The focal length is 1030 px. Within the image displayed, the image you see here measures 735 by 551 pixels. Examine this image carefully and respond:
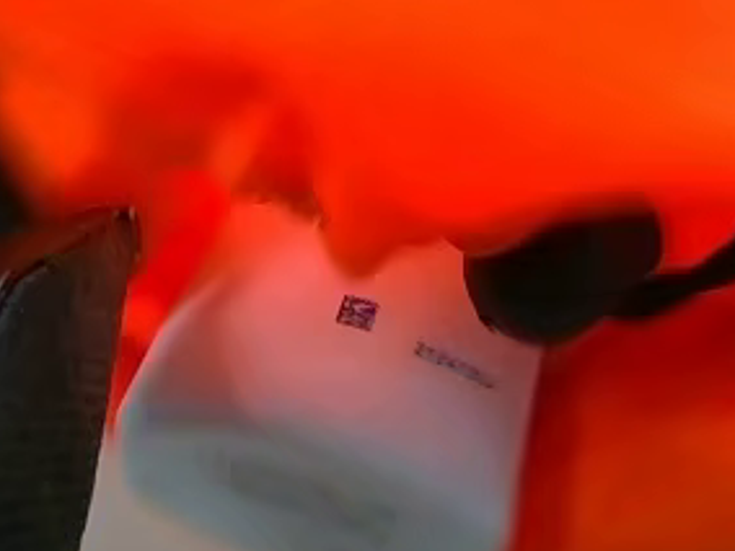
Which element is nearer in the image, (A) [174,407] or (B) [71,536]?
(B) [71,536]

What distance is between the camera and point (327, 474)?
11.5cm

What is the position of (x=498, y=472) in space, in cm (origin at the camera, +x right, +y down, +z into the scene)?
(1.5, 2.2, 11.6)

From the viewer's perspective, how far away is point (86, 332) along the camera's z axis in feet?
0.280

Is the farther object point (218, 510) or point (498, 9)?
point (218, 510)

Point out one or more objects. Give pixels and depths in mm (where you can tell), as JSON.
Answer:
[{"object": "white tube", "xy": [335, 441], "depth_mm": 111}, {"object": "black cord", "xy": [604, 272]}]

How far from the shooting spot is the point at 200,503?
0.416 feet

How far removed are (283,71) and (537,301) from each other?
0.031m

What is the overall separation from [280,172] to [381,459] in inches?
1.42

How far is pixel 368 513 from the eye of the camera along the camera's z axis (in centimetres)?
11.9

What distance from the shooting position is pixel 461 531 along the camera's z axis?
116mm

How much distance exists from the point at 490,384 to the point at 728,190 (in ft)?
0.138

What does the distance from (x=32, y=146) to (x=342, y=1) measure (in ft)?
0.113

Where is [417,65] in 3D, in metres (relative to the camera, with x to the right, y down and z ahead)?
(0.004, -0.018, 0.086)

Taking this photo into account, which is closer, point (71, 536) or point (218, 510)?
point (71, 536)

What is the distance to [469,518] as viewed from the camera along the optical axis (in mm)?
115

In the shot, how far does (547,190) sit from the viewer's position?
0.088m

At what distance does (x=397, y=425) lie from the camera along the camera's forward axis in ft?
0.369
